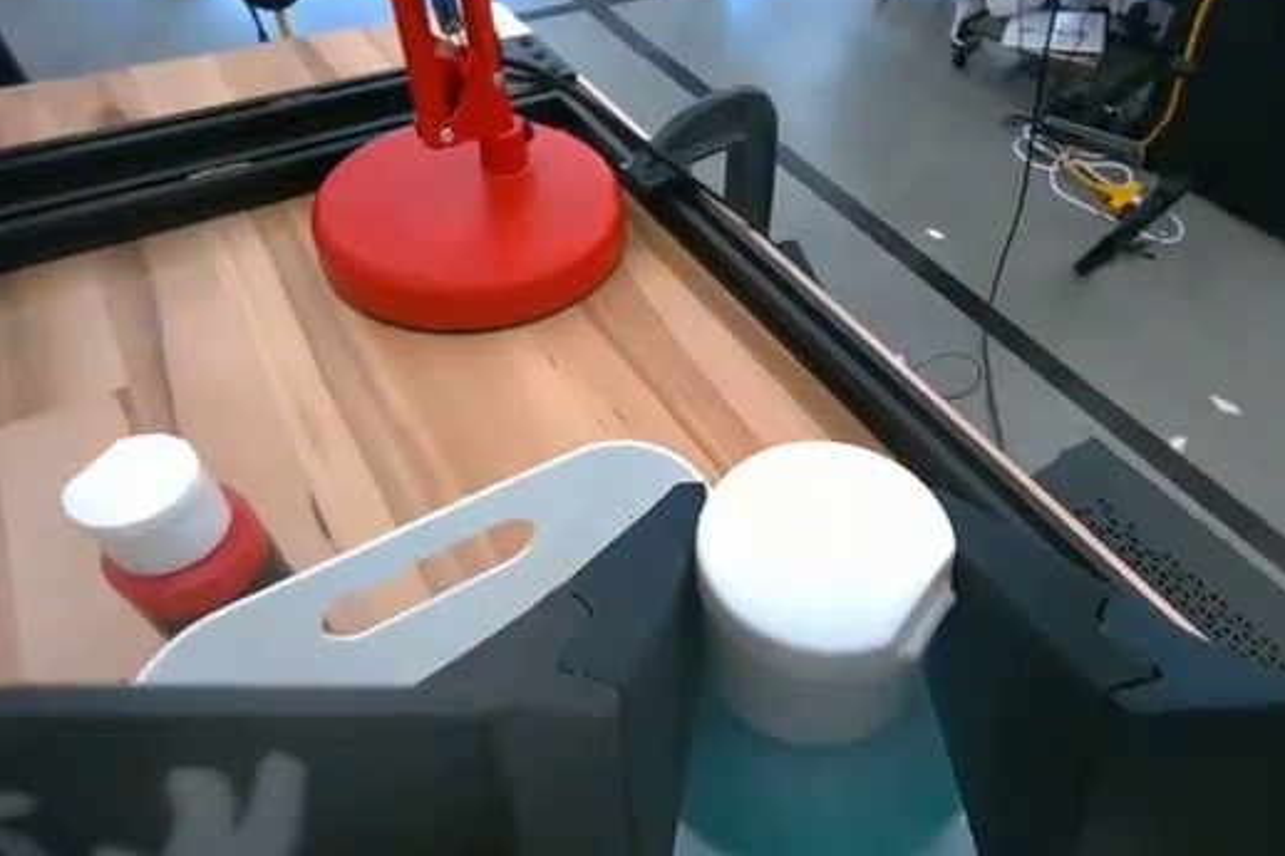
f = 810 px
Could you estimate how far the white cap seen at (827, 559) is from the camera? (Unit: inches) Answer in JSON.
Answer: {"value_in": 3.2}
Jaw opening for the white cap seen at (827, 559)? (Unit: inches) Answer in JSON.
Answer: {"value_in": 1.0}
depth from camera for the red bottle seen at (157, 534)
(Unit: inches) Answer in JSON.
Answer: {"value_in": 7.1}
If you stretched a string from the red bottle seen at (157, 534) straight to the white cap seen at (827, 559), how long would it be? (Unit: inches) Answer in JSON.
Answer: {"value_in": 6.8}
